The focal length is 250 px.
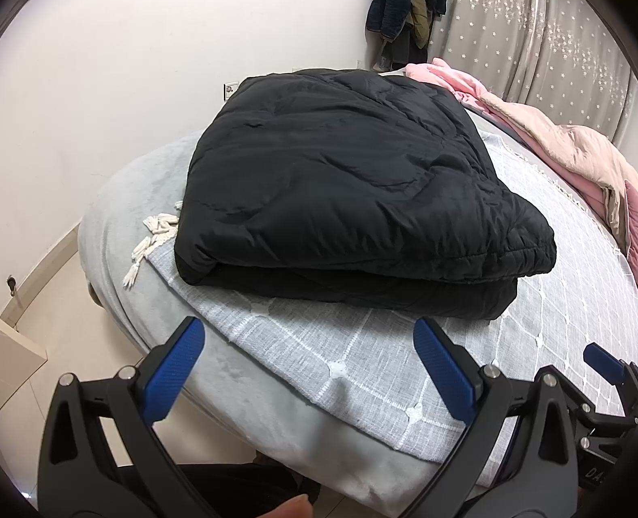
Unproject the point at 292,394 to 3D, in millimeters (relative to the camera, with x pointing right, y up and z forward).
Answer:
(-15, -79, 129)

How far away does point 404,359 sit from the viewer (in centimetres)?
14.8

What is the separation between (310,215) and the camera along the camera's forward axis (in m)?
0.116

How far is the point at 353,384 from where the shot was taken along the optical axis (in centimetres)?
13.4

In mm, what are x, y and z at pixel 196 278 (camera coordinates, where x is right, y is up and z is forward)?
(-76, -13, 144)

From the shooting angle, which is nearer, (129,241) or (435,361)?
(435,361)

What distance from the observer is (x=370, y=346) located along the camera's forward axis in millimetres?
152

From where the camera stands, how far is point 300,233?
0.118m

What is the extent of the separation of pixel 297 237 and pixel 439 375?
0.089m

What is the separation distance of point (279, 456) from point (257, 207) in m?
0.145

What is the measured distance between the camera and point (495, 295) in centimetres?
14.5

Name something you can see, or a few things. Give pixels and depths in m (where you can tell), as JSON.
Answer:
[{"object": "plain white wall", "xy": [93, 94]}, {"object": "grey curtain", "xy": [541, 47]}, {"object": "light grey throw", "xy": [358, 358], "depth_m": 0.145}, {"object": "plain grey bedcover", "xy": [127, 187], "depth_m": 0.196}]

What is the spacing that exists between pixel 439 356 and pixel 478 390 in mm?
27

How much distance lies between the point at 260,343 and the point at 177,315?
0.197 feet

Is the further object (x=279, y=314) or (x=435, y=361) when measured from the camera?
(x=279, y=314)

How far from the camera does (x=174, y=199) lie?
0.638ft

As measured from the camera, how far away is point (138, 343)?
138 millimetres
